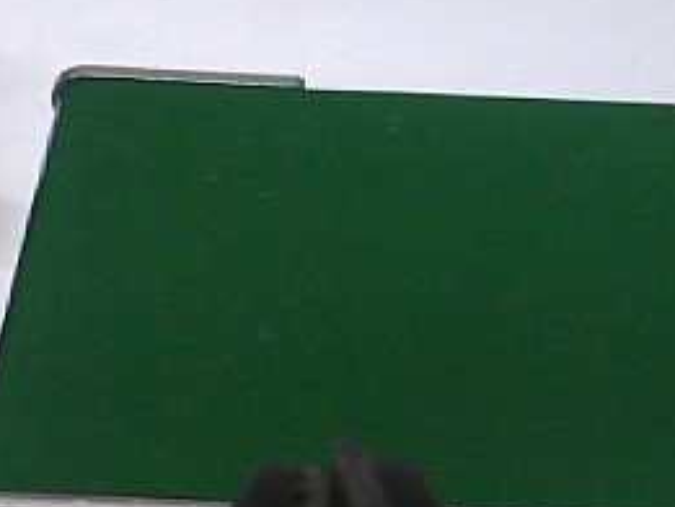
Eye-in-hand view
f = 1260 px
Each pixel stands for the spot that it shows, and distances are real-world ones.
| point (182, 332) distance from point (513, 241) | 99 millimetres. |
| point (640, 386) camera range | 335 millimetres. |
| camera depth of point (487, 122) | 397 millimetres. |
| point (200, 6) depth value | 532 millimetres. |
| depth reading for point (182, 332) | 341 millimetres. |
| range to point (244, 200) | 372 millimetres. |
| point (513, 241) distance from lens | 366 millimetres. |
